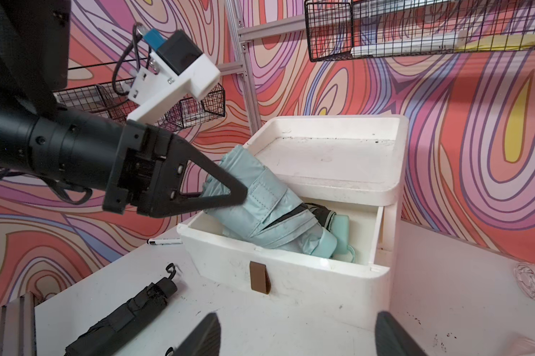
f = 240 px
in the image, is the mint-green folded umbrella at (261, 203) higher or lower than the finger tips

higher

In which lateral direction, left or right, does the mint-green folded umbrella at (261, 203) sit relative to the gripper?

left

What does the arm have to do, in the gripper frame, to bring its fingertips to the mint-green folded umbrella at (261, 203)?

left: 1.6 inches; down: 1.5 inches; forward: 6.0 inches

